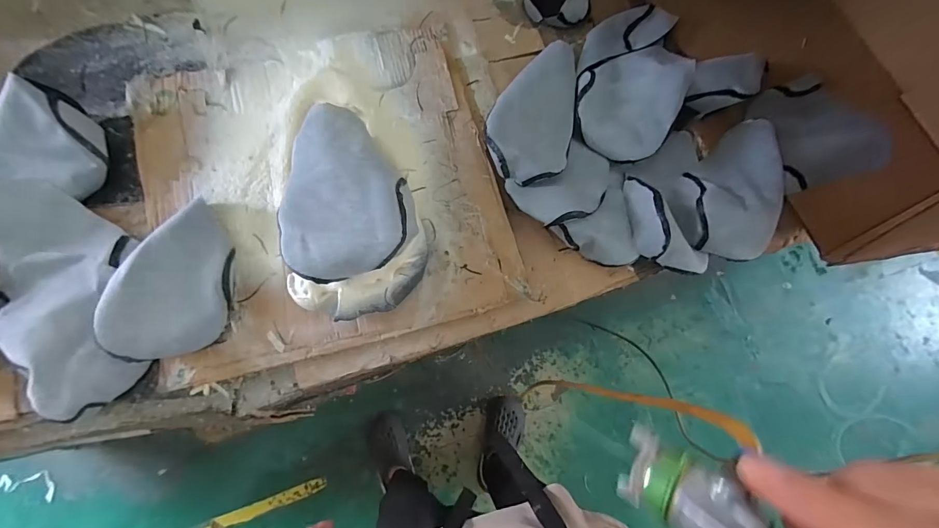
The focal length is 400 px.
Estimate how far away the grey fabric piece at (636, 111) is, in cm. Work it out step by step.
Edges: (577, 77), (693, 77)
Real span: about 21.6 cm
Apparent span = 693 - 577 = 116 px
Distance = focal length * real span / apparent span = 400 * 21.6 / 116 = 74.5 cm
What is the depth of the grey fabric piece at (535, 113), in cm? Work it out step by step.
Edges: (541, 51), (530, 184)
Real span: about 24.3 cm
Apparent span = sqrt((541 - 530)^2 + (184 - 51)^2) = 133 px
Distance = focal length * real span / apparent span = 400 * 24.3 / 133 = 73.1 cm
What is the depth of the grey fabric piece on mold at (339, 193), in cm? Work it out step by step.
Edges: (330, 103), (330, 282)
Real span: about 26.4 cm
Apparent span = 282 - 103 = 179 px
Distance = focal length * real span / apparent span = 400 * 26.4 / 179 = 59.0 cm
